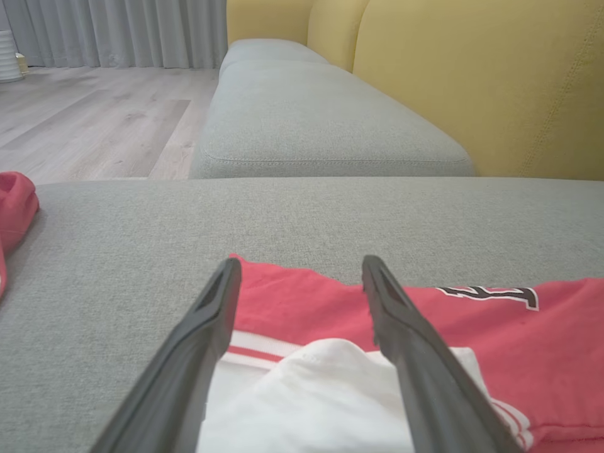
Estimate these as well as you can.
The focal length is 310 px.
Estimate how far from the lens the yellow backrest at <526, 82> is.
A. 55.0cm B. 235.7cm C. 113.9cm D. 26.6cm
A

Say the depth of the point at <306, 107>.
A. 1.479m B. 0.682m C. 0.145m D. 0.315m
B

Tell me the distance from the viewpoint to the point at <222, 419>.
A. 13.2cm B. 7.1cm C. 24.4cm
A

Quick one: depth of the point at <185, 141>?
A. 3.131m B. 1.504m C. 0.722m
B

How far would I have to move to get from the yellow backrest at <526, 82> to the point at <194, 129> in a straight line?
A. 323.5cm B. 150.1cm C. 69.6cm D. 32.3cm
B

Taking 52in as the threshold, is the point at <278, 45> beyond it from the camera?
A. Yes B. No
A

